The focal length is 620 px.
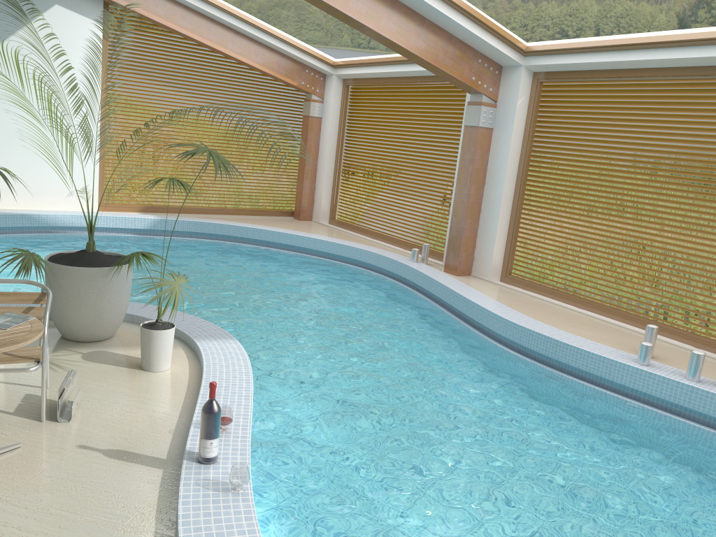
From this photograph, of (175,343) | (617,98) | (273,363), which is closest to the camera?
(175,343)

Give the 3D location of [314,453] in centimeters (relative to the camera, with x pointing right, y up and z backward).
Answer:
(-29, -124, -415)

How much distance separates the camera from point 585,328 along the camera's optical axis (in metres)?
7.12

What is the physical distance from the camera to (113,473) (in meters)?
3.20

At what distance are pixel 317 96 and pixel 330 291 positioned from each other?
19.0 ft

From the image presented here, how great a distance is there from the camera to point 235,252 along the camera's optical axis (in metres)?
10.5

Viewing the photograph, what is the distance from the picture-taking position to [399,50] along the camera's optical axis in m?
8.00

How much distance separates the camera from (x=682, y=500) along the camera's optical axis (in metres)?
4.07

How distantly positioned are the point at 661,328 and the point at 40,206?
988 cm

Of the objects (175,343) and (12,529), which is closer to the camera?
(12,529)

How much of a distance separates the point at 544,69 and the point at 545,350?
4.11 metres

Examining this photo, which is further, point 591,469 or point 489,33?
point 489,33

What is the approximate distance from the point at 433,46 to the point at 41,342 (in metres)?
6.14

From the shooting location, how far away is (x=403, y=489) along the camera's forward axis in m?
3.84

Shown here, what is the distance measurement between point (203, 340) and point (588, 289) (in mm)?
12631

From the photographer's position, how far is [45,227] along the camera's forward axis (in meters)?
10.3

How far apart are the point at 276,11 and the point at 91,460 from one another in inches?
652

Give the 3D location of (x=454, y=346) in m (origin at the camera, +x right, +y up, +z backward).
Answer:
(1.06, -0.85, -6.76)

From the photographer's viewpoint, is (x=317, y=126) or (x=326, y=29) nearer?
(x=317, y=126)

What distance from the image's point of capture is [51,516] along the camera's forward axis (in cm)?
281

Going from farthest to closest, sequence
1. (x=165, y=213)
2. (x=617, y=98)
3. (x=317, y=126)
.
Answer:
(x=317, y=126), (x=165, y=213), (x=617, y=98)

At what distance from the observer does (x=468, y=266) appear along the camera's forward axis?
9.34 metres

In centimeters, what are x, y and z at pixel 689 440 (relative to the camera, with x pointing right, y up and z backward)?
(268, -139, -501)
